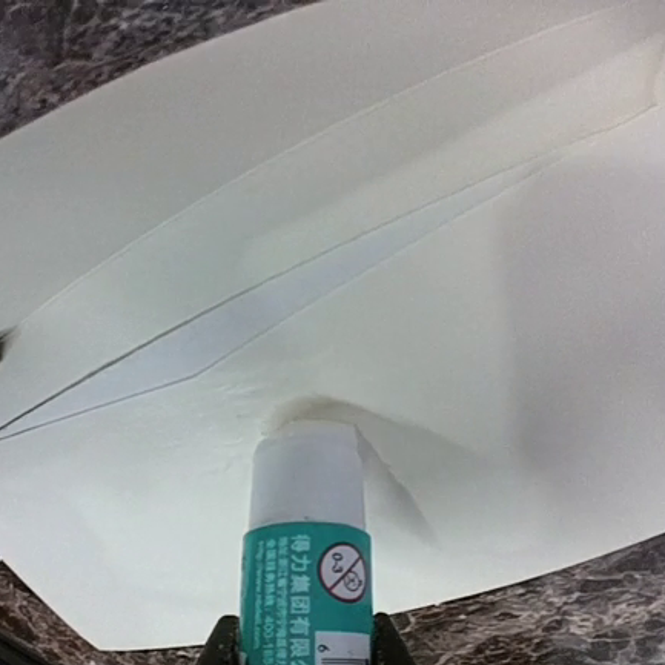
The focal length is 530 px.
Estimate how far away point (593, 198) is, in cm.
7.4
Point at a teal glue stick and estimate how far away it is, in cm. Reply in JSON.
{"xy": [307, 618], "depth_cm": 7.4}
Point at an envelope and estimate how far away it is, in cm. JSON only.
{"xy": [450, 226], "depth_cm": 8.1}
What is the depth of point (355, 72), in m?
0.072
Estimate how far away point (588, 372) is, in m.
0.089
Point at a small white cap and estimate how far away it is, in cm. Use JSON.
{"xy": [307, 479], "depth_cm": 8.8}
